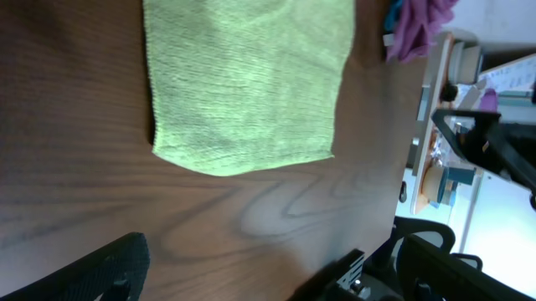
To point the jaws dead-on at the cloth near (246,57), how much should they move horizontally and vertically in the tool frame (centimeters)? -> left 2.2, up 3.8
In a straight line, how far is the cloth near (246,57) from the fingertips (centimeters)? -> 20.8
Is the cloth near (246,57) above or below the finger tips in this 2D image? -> above
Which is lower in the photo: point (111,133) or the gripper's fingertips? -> the gripper's fingertips
